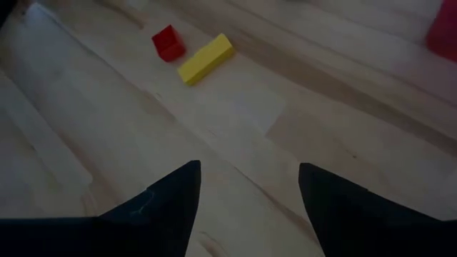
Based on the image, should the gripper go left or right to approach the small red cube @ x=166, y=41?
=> left
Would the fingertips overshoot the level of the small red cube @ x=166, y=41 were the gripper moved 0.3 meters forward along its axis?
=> yes
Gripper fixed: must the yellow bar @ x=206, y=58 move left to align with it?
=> no
